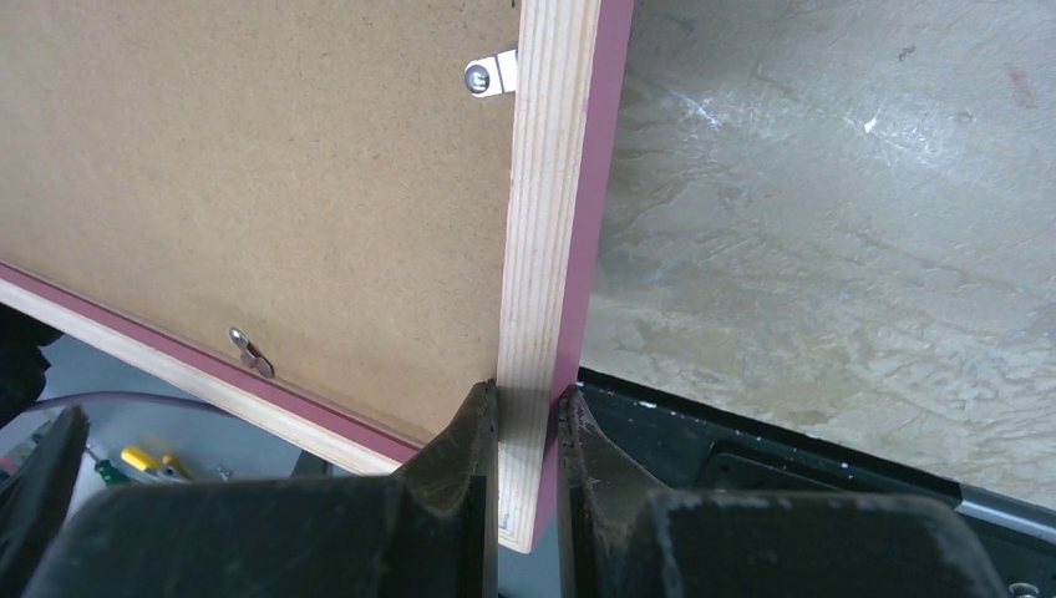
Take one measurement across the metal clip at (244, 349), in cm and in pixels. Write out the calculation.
Actual size ~ 2.3 cm
Opposite edges: (229, 332), (270, 378)
Size in the image = sqrt((270 - 229)**2 + (378 - 332)**2) = 62 px
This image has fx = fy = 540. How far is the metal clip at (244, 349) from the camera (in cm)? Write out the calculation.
Distance from the camera = focal length * actual size / size in the image = 540 * 2.3 / 62 = 20.0 cm
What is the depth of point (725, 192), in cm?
22.1
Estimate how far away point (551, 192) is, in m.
0.102
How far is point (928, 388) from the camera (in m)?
0.250
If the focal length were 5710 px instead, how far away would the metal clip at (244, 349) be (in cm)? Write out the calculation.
Distance from the camera = focal length * actual size / size in the image = 5710 * 2.3 / 62 = 211.8 cm
